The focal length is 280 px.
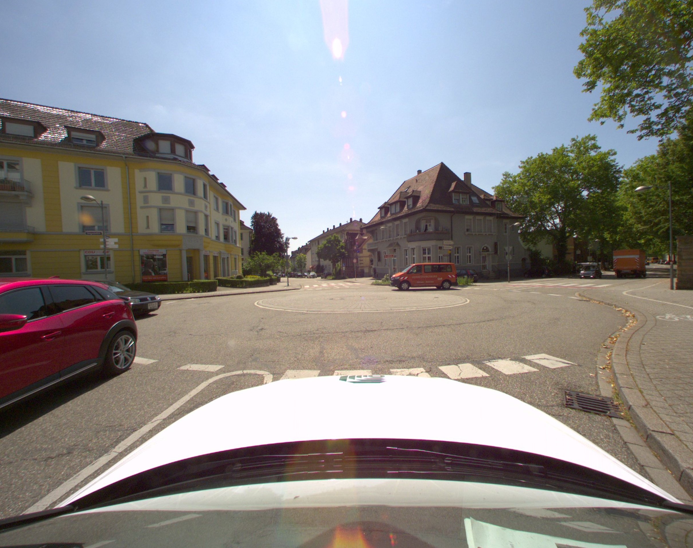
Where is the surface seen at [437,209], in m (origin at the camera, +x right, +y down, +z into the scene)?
(10.46, -7.23, 31.21)

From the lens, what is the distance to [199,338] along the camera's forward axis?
21.8 ft

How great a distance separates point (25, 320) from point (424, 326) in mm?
6492

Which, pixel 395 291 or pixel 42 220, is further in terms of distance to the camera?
pixel 42 220

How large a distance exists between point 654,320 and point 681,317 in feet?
3.46

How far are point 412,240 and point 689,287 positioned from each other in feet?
73.2

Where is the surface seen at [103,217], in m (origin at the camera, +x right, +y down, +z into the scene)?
(-19.57, -4.52, 23.32)

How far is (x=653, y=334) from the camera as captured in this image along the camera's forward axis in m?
5.32

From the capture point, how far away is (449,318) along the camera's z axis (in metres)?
7.68

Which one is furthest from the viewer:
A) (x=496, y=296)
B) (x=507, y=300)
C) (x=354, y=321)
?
(x=496, y=296)

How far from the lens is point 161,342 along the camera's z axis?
6.48m

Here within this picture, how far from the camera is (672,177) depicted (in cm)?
1471

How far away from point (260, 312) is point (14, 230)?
24.1m

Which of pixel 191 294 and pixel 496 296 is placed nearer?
pixel 496 296

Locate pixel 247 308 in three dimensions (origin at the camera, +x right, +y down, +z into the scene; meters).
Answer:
(-3.81, 1.33, 11.06)

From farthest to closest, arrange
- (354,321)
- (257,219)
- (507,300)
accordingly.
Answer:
1. (257,219)
2. (507,300)
3. (354,321)

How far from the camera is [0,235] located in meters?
20.2

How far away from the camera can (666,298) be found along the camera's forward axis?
35.0 ft

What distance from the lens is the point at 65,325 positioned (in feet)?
11.4

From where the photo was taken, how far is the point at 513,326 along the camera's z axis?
21.9ft

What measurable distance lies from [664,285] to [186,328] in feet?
87.7

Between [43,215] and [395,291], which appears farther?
[43,215]

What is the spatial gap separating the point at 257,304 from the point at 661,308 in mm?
14208
